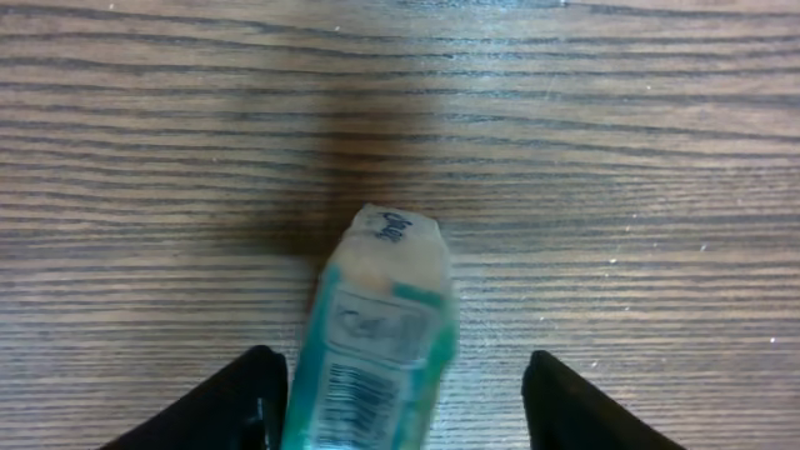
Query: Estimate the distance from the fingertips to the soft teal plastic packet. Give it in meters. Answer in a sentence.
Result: I'd put it at 0.031m.
